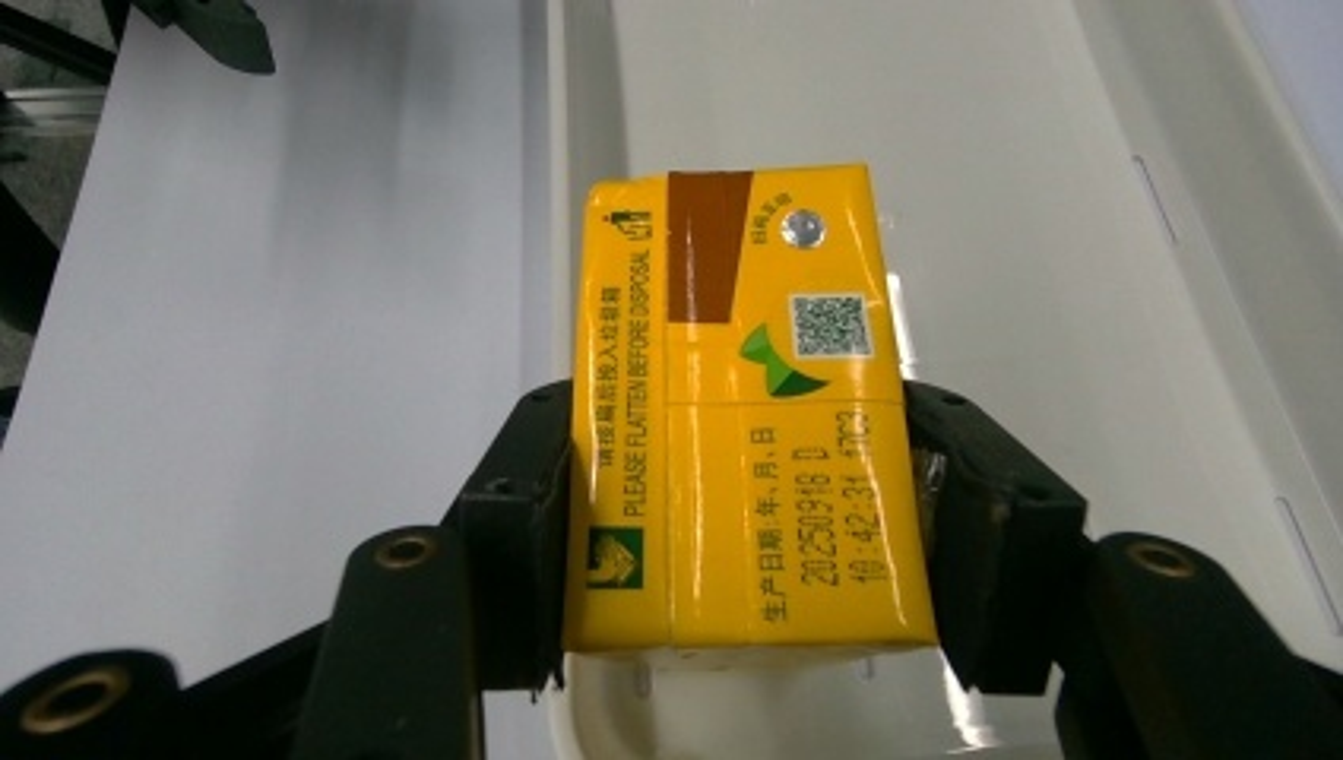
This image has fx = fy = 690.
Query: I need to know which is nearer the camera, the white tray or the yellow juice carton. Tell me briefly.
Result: The yellow juice carton, I think.
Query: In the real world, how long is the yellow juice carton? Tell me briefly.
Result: Maybe 5.7cm.
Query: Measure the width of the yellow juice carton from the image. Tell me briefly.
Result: About 3.7cm, judging by the image.
